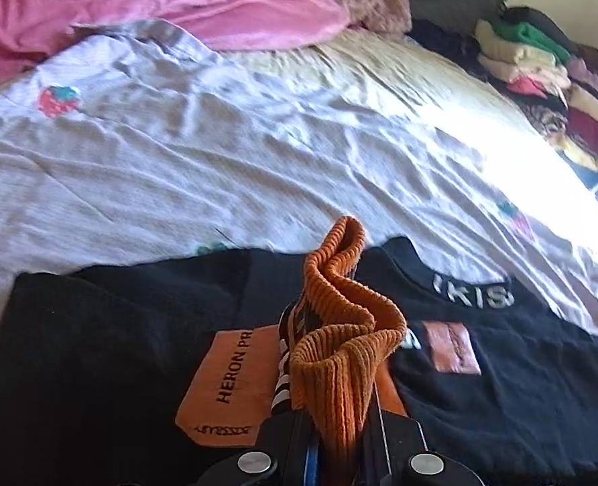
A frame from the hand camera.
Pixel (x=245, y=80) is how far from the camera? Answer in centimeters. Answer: around 54.0 cm
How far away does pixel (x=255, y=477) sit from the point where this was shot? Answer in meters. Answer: around 0.070 m
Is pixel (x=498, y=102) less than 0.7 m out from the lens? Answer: no
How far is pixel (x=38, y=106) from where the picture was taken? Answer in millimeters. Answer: around 379 mm
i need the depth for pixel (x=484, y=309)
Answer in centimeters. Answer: around 31.4 cm
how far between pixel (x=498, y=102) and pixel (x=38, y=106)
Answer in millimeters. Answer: around 1349 mm
